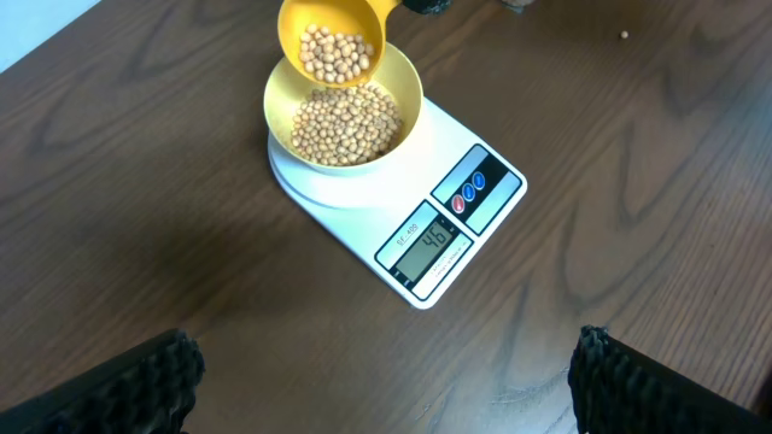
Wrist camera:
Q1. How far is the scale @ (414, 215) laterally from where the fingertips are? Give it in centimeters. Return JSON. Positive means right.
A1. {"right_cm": 2.1}

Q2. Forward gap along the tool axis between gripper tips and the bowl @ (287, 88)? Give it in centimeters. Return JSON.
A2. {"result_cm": 25.7}

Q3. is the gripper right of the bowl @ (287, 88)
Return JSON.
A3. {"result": true}

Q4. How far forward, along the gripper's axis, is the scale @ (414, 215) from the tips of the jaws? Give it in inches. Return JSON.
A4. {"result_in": 8.8}

